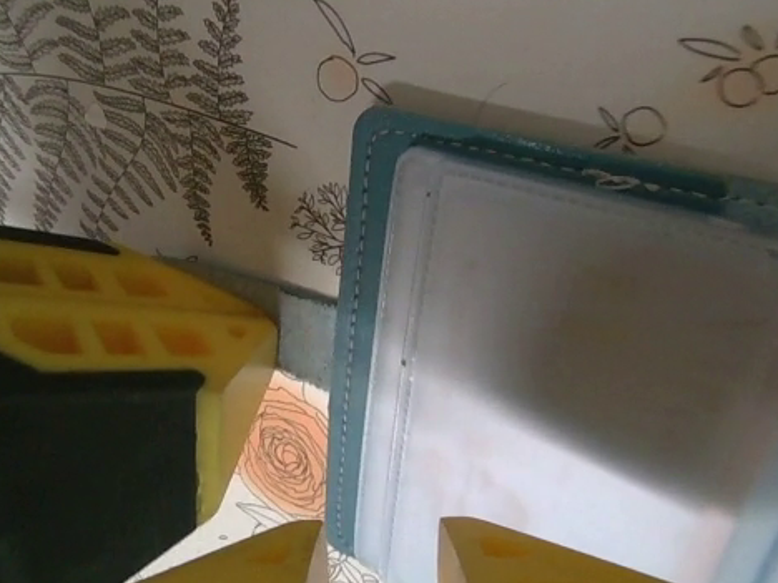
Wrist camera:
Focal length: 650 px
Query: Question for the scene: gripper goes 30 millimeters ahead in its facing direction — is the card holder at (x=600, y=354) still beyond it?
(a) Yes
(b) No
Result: (b) No
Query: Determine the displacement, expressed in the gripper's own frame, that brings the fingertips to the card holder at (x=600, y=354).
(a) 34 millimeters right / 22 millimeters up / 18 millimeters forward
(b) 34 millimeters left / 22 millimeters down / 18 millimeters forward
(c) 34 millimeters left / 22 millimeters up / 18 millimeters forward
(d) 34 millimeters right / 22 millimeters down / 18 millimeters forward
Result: (a) 34 millimeters right / 22 millimeters up / 18 millimeters forward
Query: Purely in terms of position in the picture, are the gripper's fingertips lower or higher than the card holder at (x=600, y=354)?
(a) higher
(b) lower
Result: (b) lower
